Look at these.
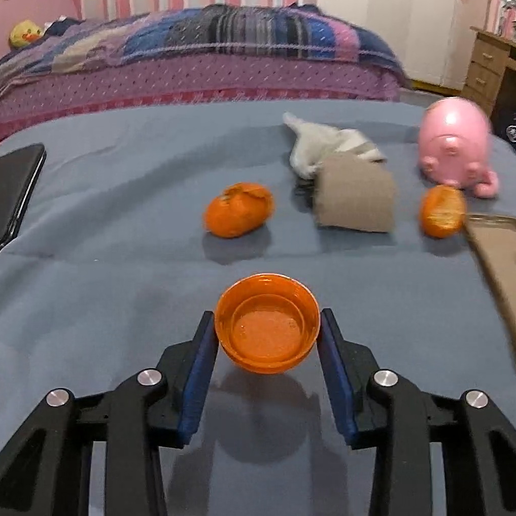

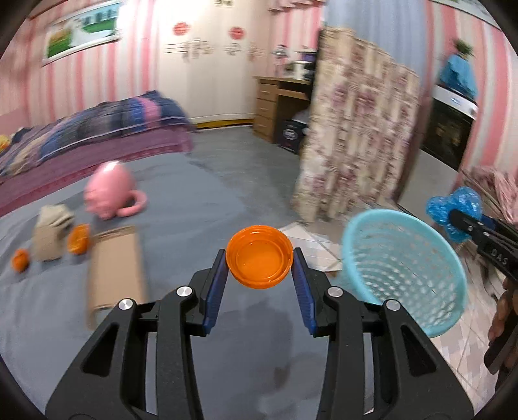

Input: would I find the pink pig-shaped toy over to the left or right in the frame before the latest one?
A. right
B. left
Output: A.
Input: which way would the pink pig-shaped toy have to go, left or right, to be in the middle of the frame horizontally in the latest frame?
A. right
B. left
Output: A.
